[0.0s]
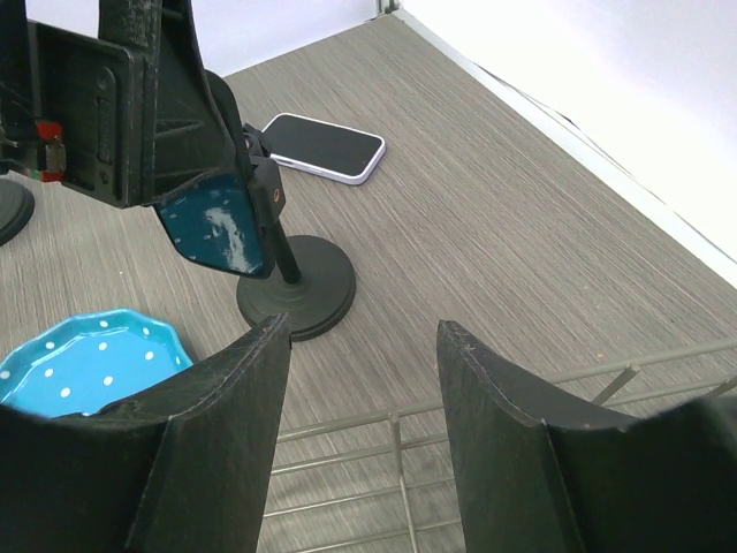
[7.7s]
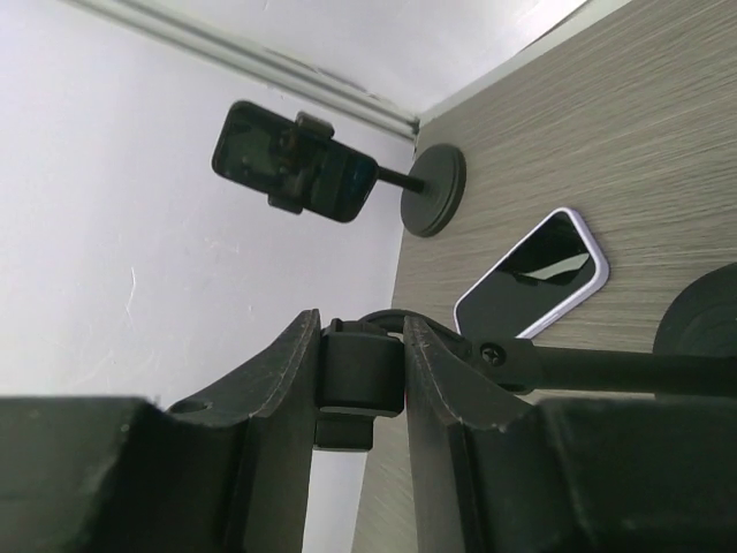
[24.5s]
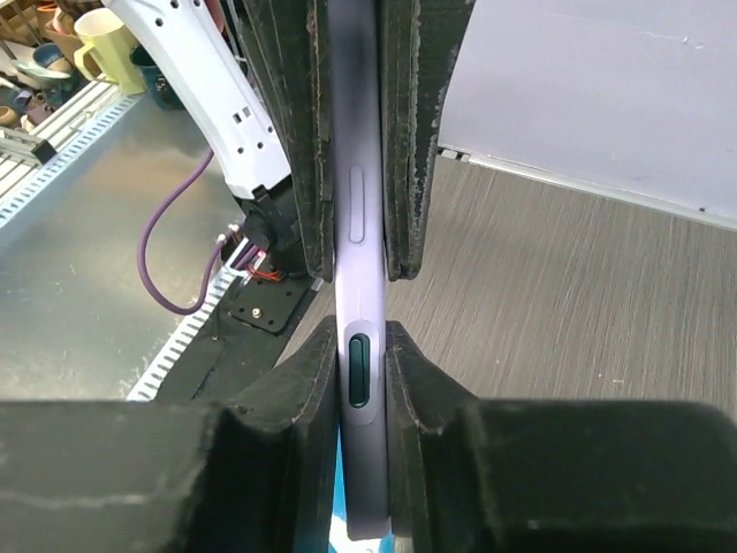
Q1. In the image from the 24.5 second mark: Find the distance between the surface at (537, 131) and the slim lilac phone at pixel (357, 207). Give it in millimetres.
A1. 604

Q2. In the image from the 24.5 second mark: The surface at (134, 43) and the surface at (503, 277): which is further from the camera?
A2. surface at (134, 43)

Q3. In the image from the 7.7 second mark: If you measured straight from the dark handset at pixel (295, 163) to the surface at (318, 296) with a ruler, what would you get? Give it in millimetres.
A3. 228

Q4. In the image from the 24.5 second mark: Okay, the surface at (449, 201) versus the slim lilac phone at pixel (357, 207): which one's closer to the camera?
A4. slim lilac phone at pixel (357, 207)

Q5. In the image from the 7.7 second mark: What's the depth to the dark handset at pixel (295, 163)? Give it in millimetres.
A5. 426

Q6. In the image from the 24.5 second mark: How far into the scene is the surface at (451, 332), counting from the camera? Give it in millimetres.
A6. 492

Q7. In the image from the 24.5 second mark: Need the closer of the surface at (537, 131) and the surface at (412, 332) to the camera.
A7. surface at (412, 332)

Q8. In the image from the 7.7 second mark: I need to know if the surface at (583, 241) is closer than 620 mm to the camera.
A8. yes

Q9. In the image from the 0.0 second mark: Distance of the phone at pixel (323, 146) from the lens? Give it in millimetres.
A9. 524

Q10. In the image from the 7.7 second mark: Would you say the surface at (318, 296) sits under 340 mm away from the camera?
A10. no

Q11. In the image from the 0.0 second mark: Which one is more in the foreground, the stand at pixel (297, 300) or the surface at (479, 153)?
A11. stand at pixel (297, 300)

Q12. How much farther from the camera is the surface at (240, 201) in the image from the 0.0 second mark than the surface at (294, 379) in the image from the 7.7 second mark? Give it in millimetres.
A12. 162

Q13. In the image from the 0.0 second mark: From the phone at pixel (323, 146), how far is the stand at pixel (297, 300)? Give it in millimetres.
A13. 207

